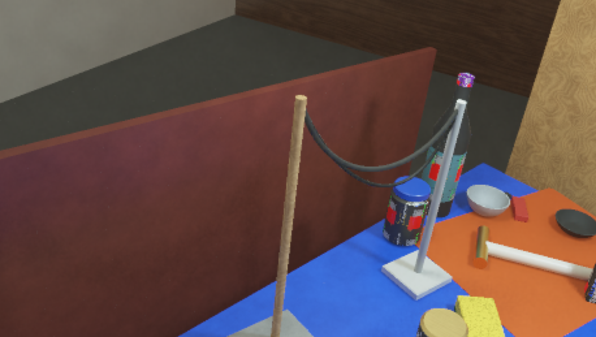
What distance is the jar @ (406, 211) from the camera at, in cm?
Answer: 104.2 centimeters.
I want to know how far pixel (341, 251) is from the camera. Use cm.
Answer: Its depth is about 106.1 centimeters.
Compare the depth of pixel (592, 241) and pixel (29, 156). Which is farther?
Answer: It would be pixel (592, 241).
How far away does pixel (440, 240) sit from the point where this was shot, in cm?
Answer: It's roughly 111.5 centimeters from the lens.
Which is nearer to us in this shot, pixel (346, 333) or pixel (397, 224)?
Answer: Pixel (346, 333) is nearer the lens.
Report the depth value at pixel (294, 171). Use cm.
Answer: I'd say 70.0 centimeters.
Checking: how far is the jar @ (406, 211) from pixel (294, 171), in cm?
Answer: Looks like 40.3 centimeters.
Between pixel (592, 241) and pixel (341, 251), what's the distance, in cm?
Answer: It comes to 55.2 centimeters.
